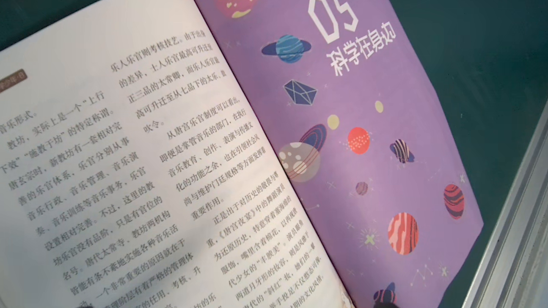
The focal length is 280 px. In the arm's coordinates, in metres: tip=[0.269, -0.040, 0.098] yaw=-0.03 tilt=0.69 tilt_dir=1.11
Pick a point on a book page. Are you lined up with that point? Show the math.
Book page: pixel (95, 157)
Going straight down, the gripper lands at: (199, 252)
Offset right in the picture ≈ -0.053 m
Offset up in the picture ≈ 0.046 m
Picture right, in the arm's axes = (cos(yaw), sin(yaw)) = (cos(-0.03), sin(-0.03)) = (1.000, -0.030)
Picture up, in the arm's axes = (-sin(yaw), cos(yaw)) = (0.030, 1.000)
Move = offset right * picture right + offset up * picture up = -0.053 * (1.000, -0.030) + 0.046 * (0.030, 1.000) = (-0.052, 0.048) m
Target = tip + move = (0.269, -0.040) + (-0.052, 0.048) = (0.217, 0.008) m
Distance to move = sqrt((-0.052)^2 + 0.048^2) = 0.071 m
Lined up (within 0.02 m)? 0.071 >= 0.02, so no
